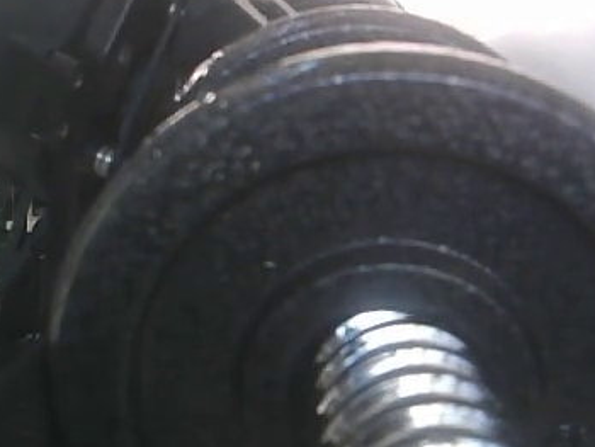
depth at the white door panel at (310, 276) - Not in this picture
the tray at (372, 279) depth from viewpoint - No tray in view
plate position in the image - (233, 337)
